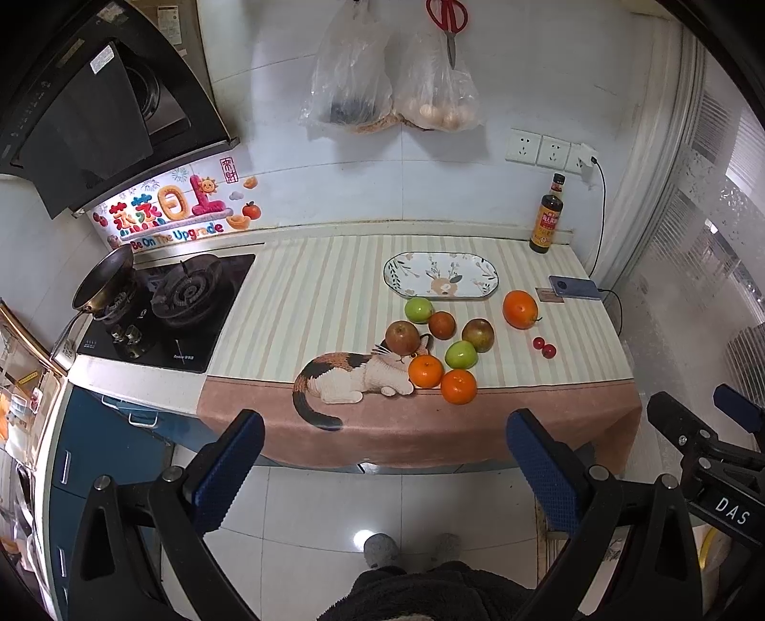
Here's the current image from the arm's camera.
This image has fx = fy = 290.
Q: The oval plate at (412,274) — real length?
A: close to 28.1 centimeters
